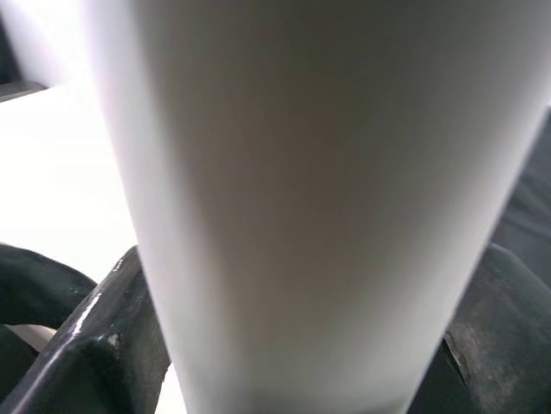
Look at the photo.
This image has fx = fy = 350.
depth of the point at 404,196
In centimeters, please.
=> Estimated at 4.4 cm.
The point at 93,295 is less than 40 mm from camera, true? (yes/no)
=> no
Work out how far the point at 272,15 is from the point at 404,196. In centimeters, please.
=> I'd say 2.6 cm.
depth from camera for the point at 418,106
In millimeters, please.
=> 39 mm or so.
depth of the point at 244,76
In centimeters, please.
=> It's about 3.9 cm away.
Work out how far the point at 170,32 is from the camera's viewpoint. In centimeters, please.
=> I'd estimate 3.9 cm.
